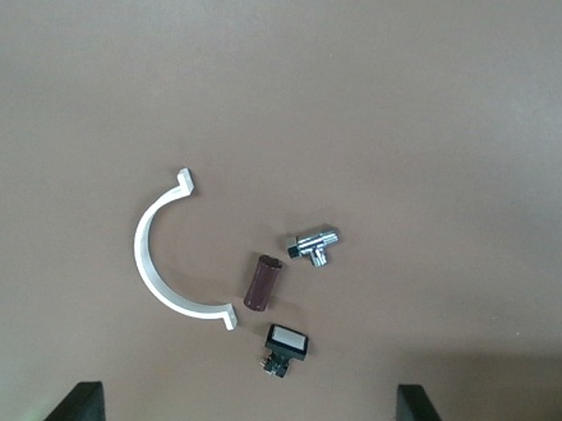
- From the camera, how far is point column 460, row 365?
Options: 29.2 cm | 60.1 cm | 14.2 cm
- 60.1 cm
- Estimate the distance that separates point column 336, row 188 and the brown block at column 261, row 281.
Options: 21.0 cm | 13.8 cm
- 13.8 cm
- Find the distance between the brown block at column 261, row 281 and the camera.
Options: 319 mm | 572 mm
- 572 mm
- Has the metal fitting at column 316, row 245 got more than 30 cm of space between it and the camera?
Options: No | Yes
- Yes
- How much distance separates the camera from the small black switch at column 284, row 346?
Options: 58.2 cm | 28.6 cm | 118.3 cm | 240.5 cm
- 58.2 cm
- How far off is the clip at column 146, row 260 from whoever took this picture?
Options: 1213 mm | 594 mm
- 594 mm
